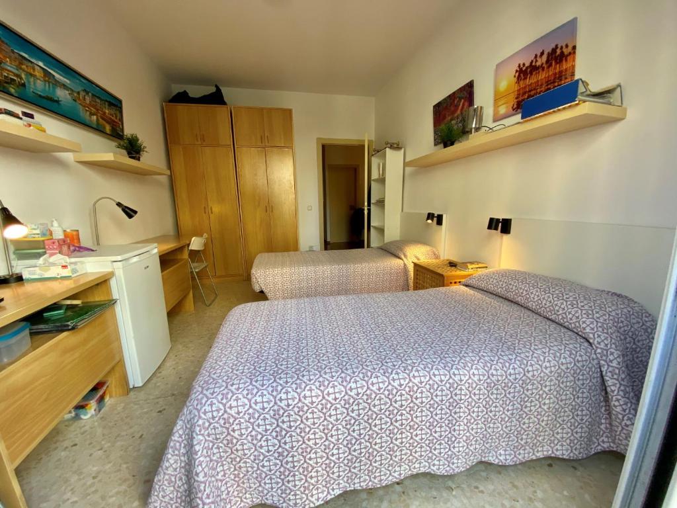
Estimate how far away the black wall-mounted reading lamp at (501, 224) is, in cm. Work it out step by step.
Opposite edges: (487, 226), (511, 226)
Physical size ~ 17.3 cm
Apparent size = 511 - 487 = 24 px
Focal length ~ 260 px
Depth = focal length * physical size / apparent size = 260 * 17.3 / 24 = 187.4 cm
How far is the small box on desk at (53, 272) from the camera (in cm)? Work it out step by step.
Opposite edges: (21, 274), (84, 268)
Physical size ~ 32.3 cm
Apparent size = sqrt((84 - 21)**2 + (274 - 268)**2) = 63 px
Depth = focal length * physical size / apparent size = 260 * 32.3 / 63 = 133.3 cm
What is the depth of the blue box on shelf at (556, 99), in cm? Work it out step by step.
Opposite edges: (520, 113), (583, 87)
Physical size ~ 33.5 cm
Apparent size = sqrt((583 - 520)**2 + (113 - 87)**2) = 68 px
Depth = focal length * physical size / apparent size = 260 * 33.5 / 68 = 128.1 cm
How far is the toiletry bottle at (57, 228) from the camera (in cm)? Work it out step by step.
Opposite edges: (54, 218), (58, 239)
Physical size ~ 12.3 cm
Apparent size = sqrt((58 - 54)**2 + (239 - 218)**2) = 21 px
Depth = focal length * physical size / apparent size = 260 * 12.3 / 21 = 152.3 cm
